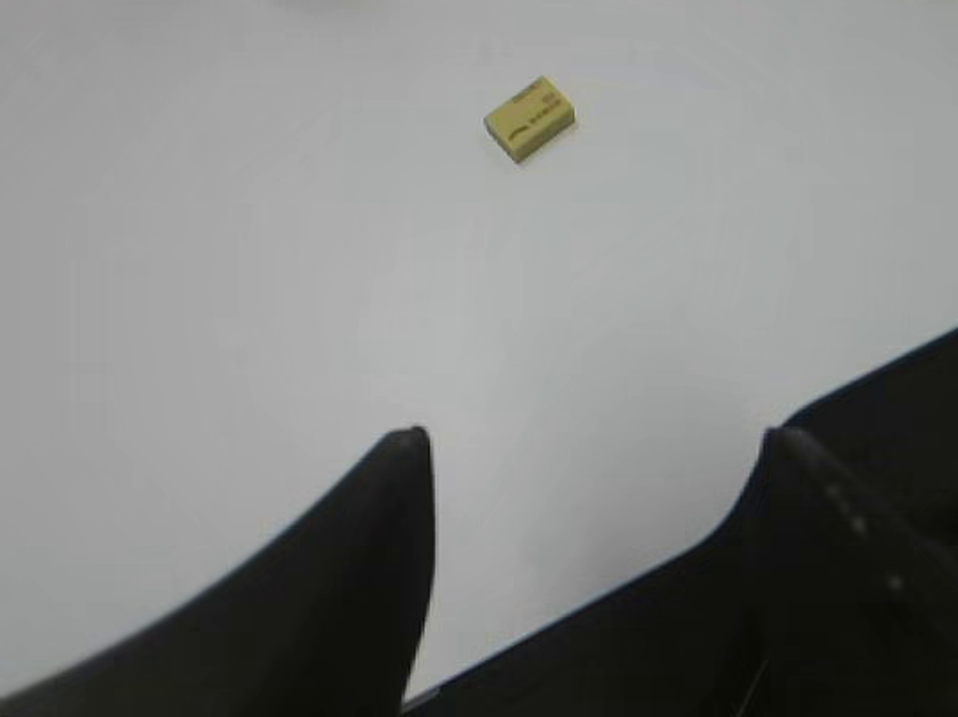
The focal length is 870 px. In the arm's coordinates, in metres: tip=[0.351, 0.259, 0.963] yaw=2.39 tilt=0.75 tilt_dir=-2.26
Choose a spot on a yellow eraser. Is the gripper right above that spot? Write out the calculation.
Yellow eraser: pixel (541, 111)
Going straight down, the gripper lands at: (610, 574)
Error right in the picture: about -0.028 m
Error up in the picture: about 0.176 m
Picture right, in the arm's axes = (cos(yaw), sin(yaw)) = (cos(2.39), sin(2.39)) = (-0.731, 0.683)
Picture up, in the arm's axes = (-sin(yaw), cos(yaw)) = (-0.683, -0.731)
Move = error right * picture right + error up * picture up = -0.028 * (-0.731, 0.683) + 0.176 * (-0.683, -0.731) = (-0.100, -0.148) m
New position = tip + move = (0.351, 0.259) + (-0.100, -0.148) = (0.251, 0.111) m
Distance to move = sqrt((-0.100)^2 + (-0.148)^2) = 0.179 m
Lined up (within 0.02 m)? 0.179 >= 0.02, so no
